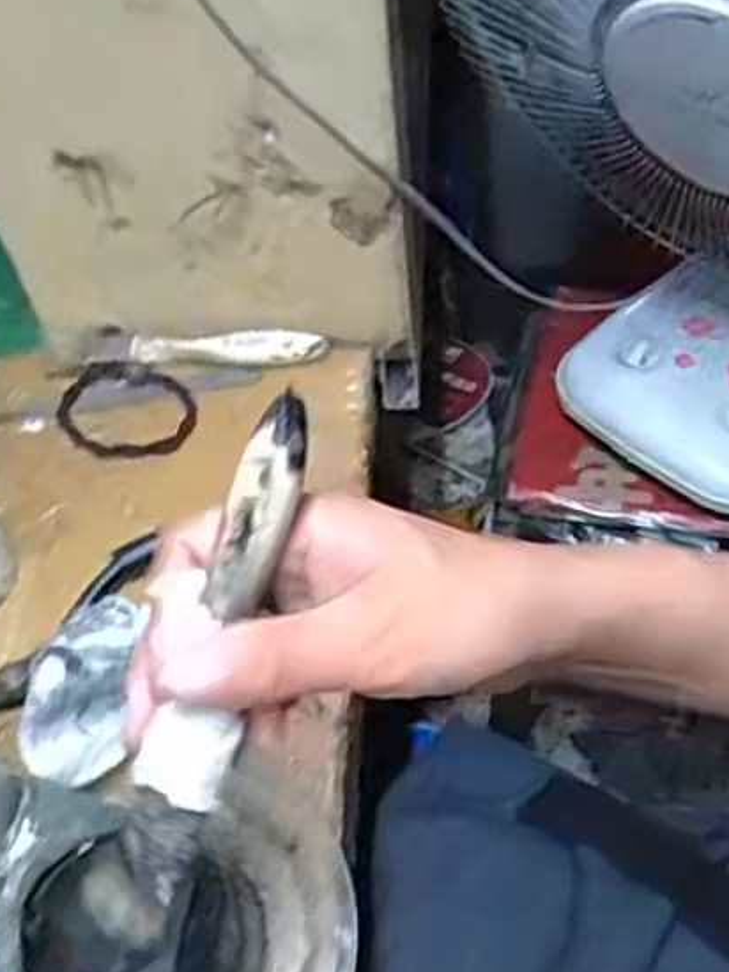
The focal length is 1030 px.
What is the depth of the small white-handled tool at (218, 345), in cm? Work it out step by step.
Edges: (77, 346), (330, 349)
Actual size across the view: about 13.7 cm
Apparent size = sqrt((330 - 77)^2 + (349 - 346)^2) = 253 px
Distance = focal length * actual size / apparent size = 1030 * 13.7 / 253 = 55.8 cm
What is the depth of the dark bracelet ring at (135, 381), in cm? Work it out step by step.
Edges: (55, 411), (198, 411)
Actual size across the view: about 7.4 cm
Apparent size = 198 - 55 = 143 px
Distance = focal length * actual size / apparent size = 1030 * 7.4 / 143 = 53.3 cm
